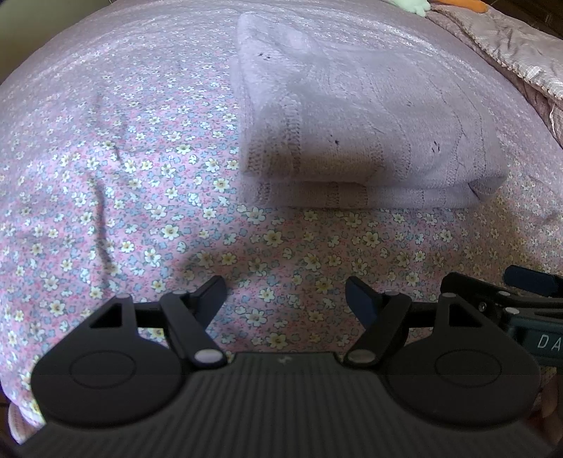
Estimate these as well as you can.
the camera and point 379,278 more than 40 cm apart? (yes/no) No
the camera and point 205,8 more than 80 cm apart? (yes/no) No
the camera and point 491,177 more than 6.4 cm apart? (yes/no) Yes
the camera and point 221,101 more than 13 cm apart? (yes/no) Yes
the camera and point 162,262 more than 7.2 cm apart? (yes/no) Yes
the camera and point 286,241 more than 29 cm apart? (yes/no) No
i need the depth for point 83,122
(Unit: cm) 19.0 cm
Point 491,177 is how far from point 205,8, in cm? 60.3 cm
